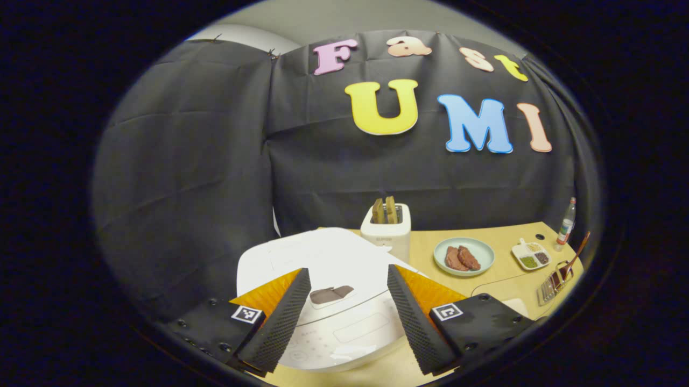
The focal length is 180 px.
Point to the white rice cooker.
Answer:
[334,258]

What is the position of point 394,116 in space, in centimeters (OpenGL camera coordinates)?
(23.2, 41.7, -69.3)

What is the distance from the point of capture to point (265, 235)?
1005 millimetres

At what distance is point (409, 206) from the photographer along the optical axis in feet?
2.511

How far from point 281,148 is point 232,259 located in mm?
799

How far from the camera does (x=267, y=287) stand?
104 mm

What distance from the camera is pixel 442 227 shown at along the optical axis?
732 millimetres

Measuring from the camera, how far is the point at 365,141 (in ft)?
2.496

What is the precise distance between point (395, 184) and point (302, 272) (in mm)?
695

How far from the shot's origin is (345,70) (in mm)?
721

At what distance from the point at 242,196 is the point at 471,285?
113.2cm

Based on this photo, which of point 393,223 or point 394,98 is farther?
point 394,98

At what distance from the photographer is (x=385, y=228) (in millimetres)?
432

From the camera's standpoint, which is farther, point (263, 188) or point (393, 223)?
point (263, 188)

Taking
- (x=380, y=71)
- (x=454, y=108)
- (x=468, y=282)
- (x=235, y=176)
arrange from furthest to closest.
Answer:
(x=235, y=176)
(x=380, y=71)
(x=454, y=108)
(x=468, y=282)

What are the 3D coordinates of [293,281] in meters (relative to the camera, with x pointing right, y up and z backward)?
(-0.041, -0.079, -0.119)

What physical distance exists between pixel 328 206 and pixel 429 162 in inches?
22.33

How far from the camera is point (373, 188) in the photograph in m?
0.802
